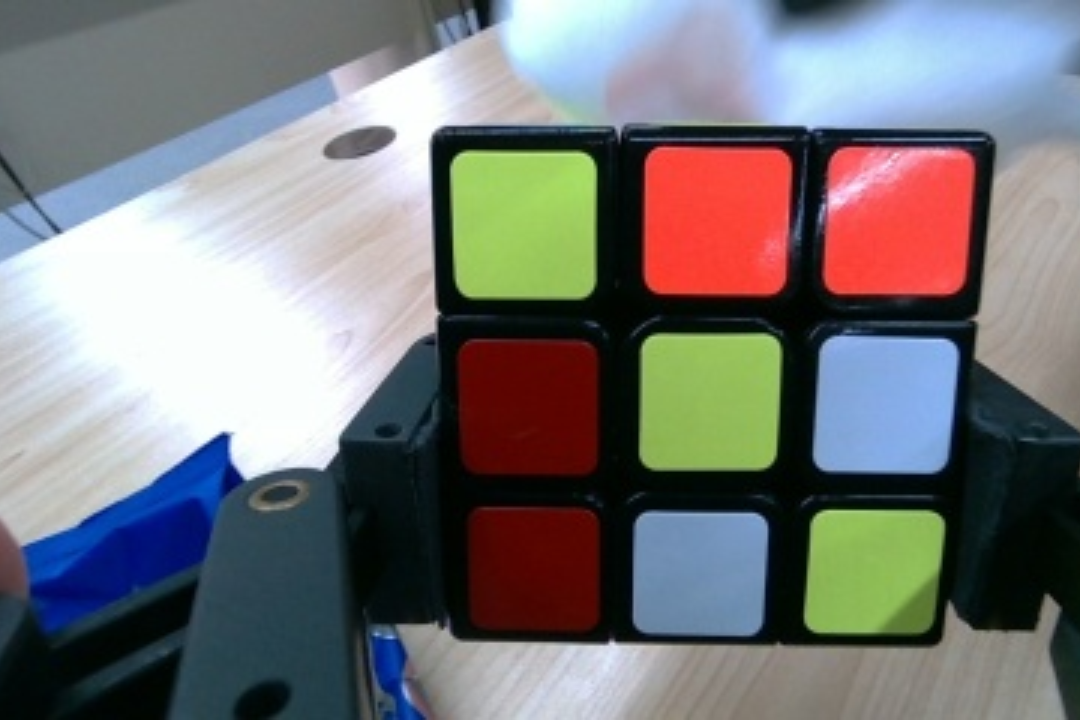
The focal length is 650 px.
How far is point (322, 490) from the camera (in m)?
0.071
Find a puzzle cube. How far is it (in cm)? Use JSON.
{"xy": [709, 385], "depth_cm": 7.8}
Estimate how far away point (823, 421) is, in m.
0.078
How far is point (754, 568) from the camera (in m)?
0.081
